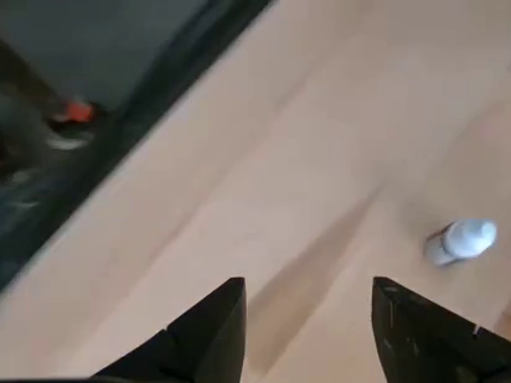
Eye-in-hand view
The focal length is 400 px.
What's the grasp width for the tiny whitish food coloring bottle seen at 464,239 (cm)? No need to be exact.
2 centimetres
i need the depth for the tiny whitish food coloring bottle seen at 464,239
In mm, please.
178 millimetres
